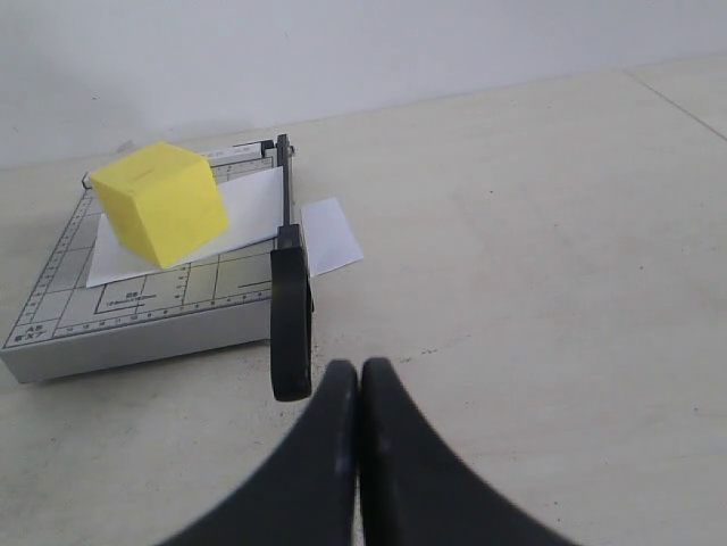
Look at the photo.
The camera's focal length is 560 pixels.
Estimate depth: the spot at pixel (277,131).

~65.2 centimeters

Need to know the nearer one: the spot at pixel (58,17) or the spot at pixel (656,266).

the spot at pixel (656,266)

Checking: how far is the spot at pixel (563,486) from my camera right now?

~26.9 centimeters

